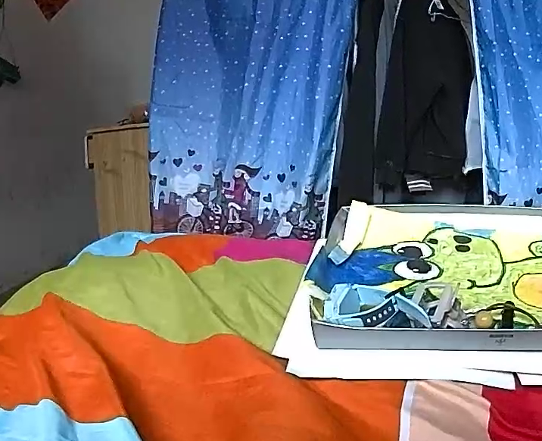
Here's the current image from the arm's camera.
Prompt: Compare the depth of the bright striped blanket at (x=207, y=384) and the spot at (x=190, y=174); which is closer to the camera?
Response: The bright striped blanket at (x=207, y=384).

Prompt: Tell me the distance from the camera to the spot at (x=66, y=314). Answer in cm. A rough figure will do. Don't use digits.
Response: Fifty centimetres.

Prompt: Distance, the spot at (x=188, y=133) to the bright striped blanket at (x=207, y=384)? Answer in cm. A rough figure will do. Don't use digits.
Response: One hundred eleven centimetres.

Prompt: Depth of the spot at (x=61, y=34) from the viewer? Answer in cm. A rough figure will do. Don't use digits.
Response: Two hundred thirty-three centimetres.

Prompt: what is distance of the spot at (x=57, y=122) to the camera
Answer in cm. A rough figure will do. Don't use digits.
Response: Two hundred thirty-eight centimetres.

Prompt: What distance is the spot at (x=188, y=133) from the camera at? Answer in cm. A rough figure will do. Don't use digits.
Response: One hundred forty-three centimetres.

